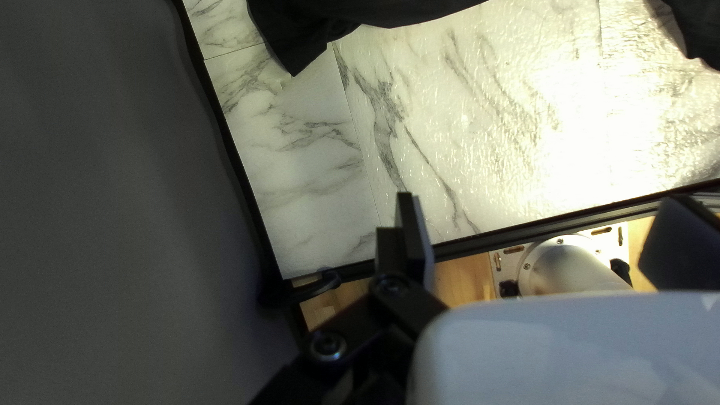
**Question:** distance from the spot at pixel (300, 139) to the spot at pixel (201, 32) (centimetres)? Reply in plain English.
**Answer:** Close to 16.8 cm.

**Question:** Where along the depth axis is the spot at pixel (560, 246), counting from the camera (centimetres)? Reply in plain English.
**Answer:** It's about 53.9 cm away.

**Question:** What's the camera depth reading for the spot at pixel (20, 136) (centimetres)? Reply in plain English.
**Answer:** Roughly 27.2 cm from the viewpoint.

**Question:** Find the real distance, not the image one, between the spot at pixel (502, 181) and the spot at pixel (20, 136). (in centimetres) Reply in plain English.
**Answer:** That's roughly 48.8 cm.

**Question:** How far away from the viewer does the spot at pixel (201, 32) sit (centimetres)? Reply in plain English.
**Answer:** Maybe 48.5 cm.

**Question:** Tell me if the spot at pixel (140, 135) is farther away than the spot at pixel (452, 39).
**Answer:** No.

